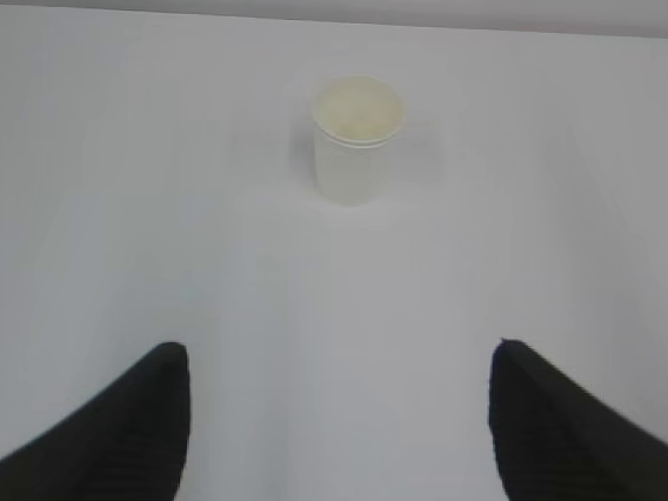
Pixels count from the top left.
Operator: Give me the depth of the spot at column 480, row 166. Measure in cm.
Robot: 54.4 cm
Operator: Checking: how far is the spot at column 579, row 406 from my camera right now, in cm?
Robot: 9.2 cm
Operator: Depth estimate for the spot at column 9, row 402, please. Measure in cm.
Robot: 37.5 cm
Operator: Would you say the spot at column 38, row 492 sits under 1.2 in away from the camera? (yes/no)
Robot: No
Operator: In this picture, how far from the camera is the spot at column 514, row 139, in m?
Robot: 0.570 m
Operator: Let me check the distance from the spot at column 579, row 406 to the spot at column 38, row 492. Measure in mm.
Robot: 76 mm
